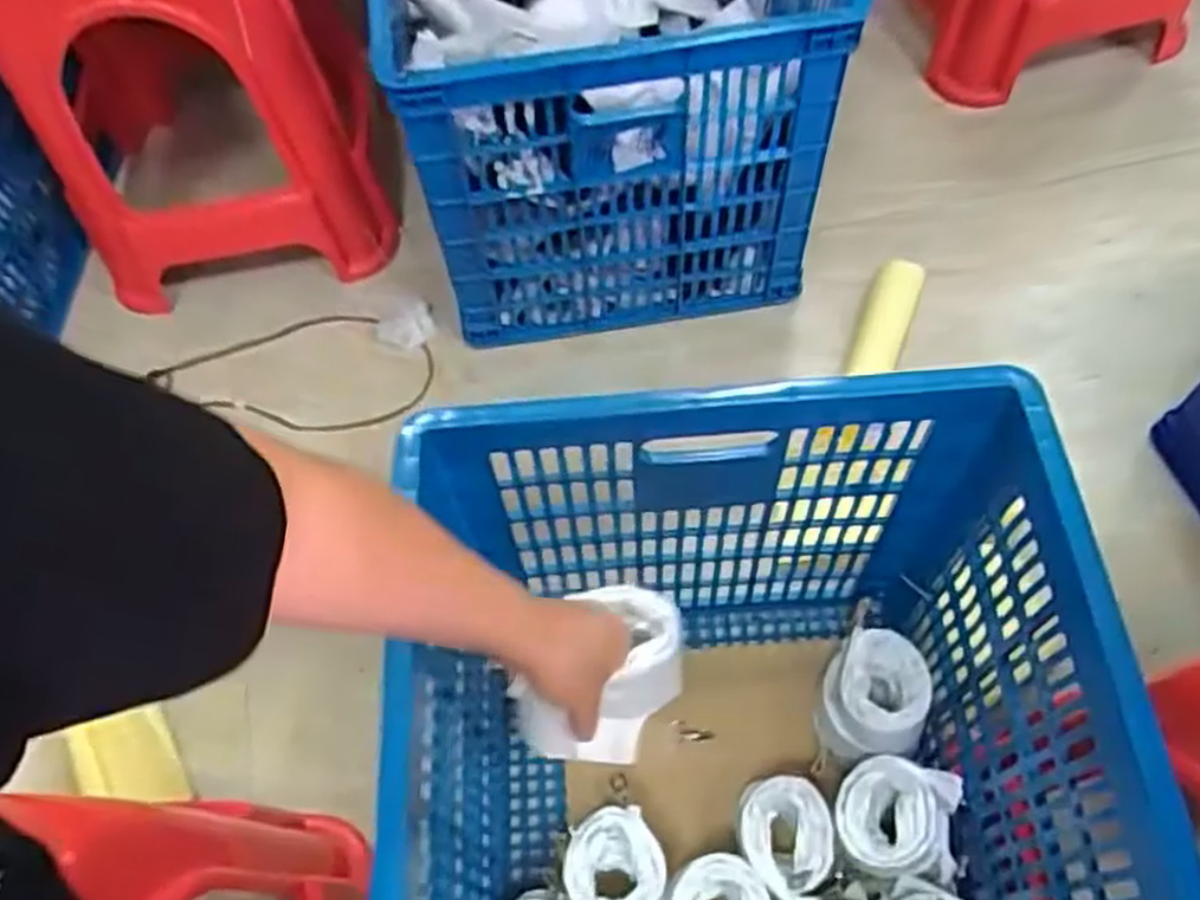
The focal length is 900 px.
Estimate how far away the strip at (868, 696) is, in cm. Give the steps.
Opposite edges: (860, 626), (859, 761)
True span ≈ 13.0 cm
Span in the image = √((860 - 859)² + (761 - 626)²) = 135 px
Distance from the camera = focal length · true span / span in the image = 900 · 13.0 / 135 = 86.7 cm
